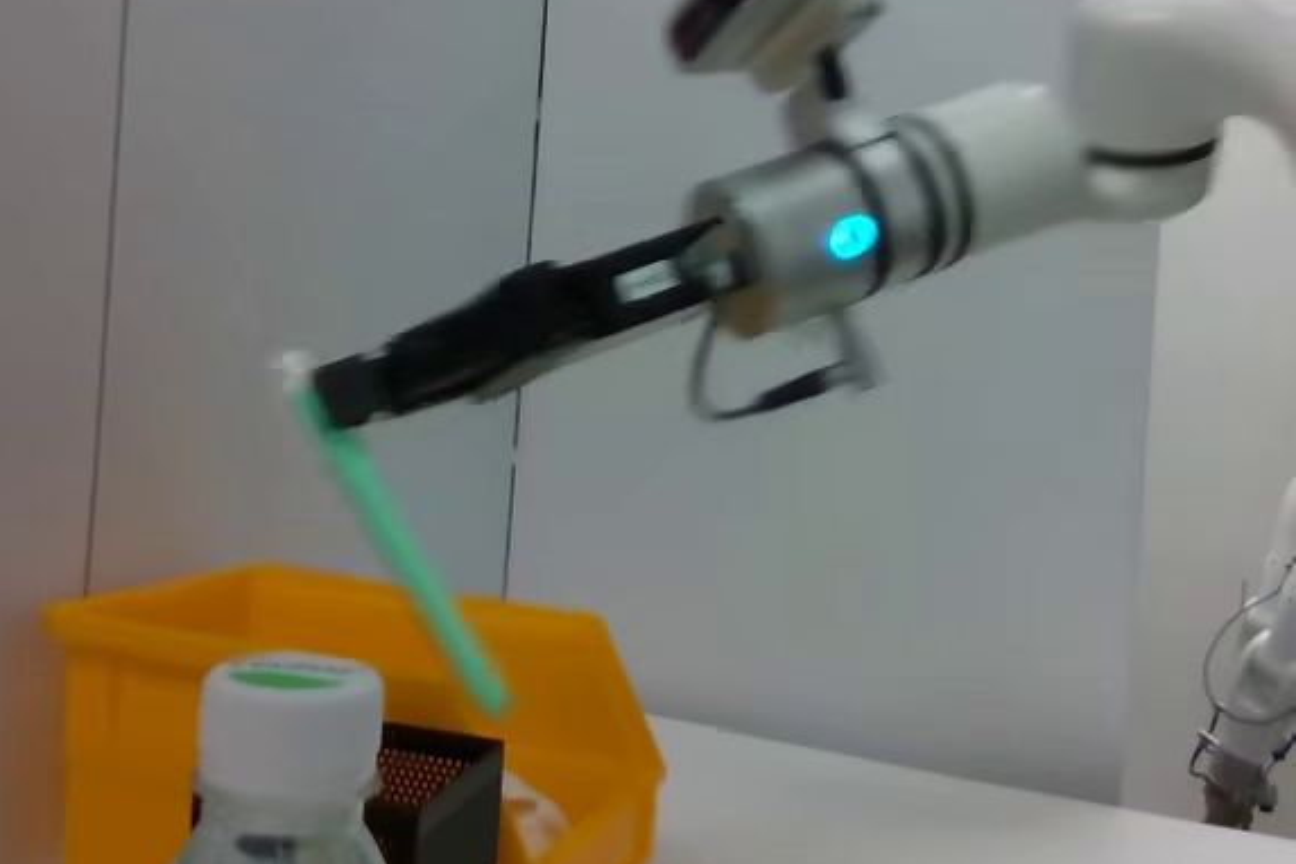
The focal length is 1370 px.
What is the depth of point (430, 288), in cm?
84.2
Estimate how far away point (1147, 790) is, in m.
2.323
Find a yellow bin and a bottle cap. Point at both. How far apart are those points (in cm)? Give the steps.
Yellow bin: pixel (143, 648), depth ~ 52.5 cm
Bottle cap: pixel (288, 718), depth ~ 22.7 cm
Gap in the image plane ~ 12.5 cm
Depth gap = 52.5 - 22.7 = 29.8 cm
Total distance = sqrt(gap in the image plane**2 + depth gap**2) = sqrt(12.5**2 + 29.8**2) = 32.3 cm
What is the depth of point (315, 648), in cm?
63.6
